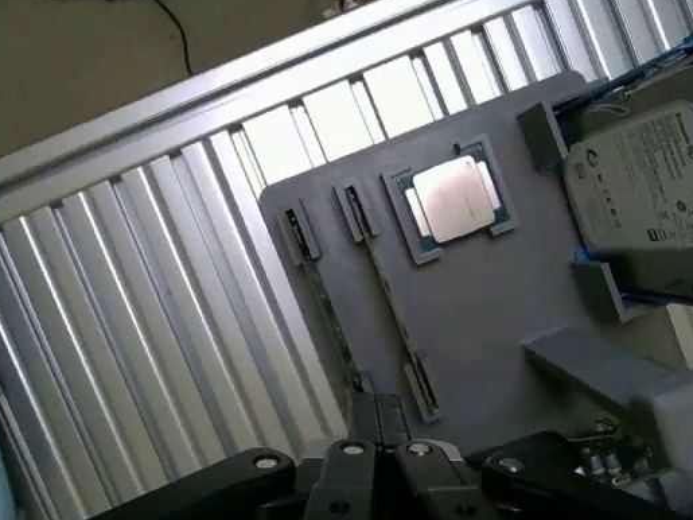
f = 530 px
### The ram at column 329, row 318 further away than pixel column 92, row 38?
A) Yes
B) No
B

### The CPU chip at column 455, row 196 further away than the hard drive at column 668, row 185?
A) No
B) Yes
B

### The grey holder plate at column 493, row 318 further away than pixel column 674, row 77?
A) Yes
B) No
A

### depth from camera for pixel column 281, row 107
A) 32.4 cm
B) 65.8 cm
A

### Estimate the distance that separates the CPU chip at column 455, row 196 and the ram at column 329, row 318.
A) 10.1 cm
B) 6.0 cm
A

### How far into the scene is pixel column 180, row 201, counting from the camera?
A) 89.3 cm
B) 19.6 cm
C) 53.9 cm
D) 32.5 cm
D

